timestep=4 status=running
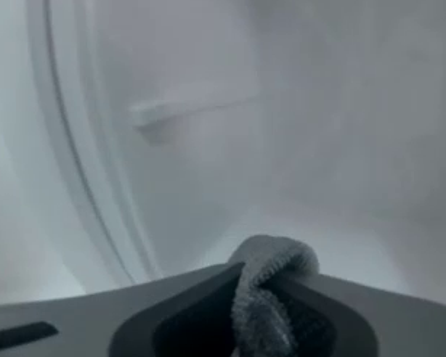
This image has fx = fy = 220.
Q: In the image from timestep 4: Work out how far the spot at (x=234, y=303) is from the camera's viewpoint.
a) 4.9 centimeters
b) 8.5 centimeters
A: b
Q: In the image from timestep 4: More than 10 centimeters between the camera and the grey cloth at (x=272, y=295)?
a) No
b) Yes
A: a
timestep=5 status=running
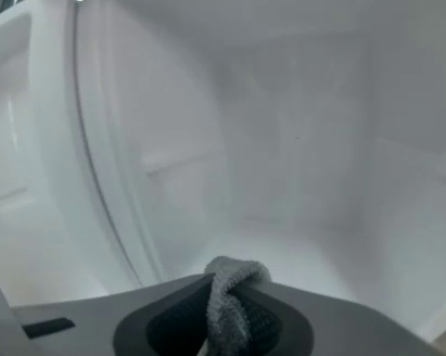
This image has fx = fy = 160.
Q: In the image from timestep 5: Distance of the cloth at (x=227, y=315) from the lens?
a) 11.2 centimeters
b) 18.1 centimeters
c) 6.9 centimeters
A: c
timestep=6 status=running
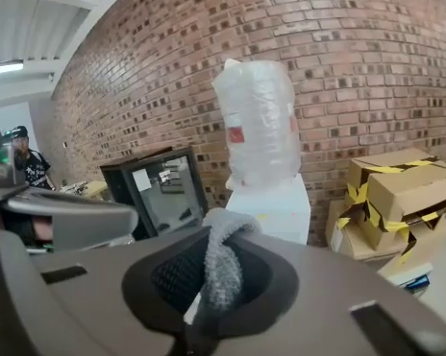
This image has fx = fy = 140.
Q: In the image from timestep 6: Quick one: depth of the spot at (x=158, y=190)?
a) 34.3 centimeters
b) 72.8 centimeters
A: b
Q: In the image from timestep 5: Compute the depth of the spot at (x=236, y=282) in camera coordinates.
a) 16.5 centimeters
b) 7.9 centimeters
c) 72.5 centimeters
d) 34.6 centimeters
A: b
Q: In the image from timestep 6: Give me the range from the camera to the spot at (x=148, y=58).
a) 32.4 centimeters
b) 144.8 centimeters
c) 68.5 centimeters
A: c
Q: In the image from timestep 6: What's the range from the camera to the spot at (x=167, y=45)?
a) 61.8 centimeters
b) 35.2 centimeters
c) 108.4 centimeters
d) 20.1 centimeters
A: a
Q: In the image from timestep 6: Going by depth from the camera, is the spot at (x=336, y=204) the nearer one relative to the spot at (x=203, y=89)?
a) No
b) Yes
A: b
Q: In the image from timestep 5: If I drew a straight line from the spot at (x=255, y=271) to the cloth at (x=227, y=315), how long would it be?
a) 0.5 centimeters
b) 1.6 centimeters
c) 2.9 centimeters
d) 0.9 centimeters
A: c
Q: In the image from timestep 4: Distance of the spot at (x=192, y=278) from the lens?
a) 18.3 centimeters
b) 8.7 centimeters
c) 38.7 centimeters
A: b
